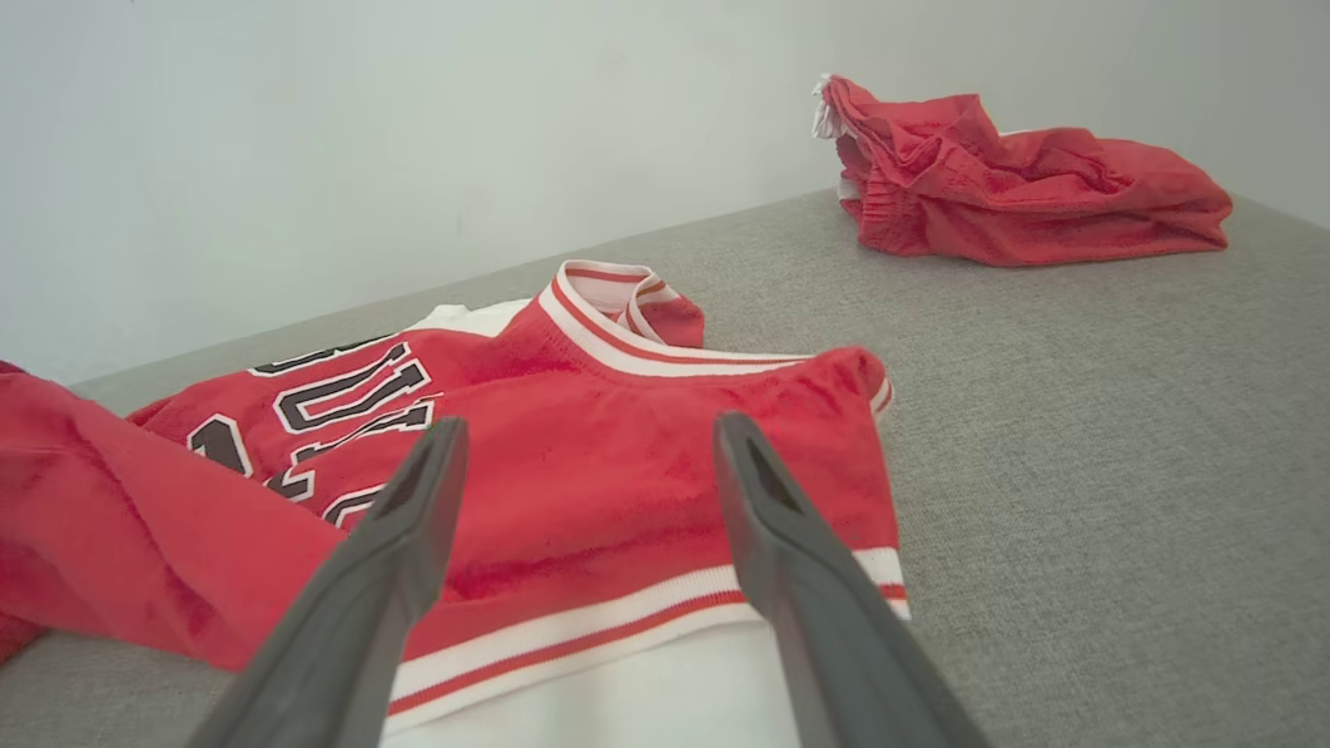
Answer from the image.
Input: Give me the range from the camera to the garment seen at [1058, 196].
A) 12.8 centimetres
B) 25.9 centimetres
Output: B
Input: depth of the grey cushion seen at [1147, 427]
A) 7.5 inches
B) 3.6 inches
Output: A
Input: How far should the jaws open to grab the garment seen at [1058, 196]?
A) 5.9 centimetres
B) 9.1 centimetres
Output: A
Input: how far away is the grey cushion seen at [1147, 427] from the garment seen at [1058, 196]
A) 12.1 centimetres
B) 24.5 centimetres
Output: A
